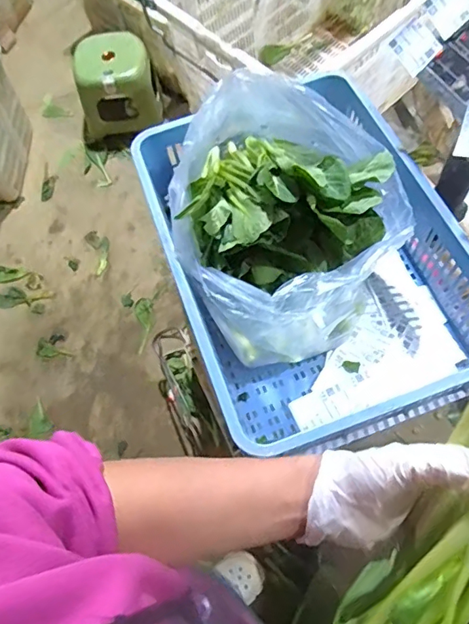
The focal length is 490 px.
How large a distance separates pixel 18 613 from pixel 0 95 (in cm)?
185.3

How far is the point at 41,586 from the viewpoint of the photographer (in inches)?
9.03

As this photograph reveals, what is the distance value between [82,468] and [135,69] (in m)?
1.704

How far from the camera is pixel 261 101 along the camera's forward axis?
0.799m

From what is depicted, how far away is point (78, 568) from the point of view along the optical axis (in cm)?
25.1

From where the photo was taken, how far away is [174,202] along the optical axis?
0.784m

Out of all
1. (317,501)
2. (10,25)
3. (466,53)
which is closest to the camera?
(317,501)

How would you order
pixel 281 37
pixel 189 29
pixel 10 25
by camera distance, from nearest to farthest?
pixel 189 29 < pixel 281 37 < pixel 10 25

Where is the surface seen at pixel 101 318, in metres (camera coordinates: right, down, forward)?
(-0.458, 0.024, 1.686)

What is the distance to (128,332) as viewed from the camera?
166.7cm

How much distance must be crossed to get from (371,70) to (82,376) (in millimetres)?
1178

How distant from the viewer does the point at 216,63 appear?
113.3 centimetres

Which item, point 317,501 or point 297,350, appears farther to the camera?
point 297,350

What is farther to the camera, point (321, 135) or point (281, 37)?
point (281, 37)

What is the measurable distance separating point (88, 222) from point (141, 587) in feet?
5.436

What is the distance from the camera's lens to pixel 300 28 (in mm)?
1447

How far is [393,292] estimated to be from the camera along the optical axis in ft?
2.802

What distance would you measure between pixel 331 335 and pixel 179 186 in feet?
1.113

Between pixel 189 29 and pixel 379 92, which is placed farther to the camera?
pixel 379 92

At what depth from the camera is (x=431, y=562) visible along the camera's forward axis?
0.905 feet

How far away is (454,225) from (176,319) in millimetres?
978

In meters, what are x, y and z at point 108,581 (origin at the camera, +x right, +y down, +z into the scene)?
(-0.066, 0.142, 0.259)

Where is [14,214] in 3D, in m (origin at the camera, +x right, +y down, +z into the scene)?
(-0.829, -0.368, 1.845)
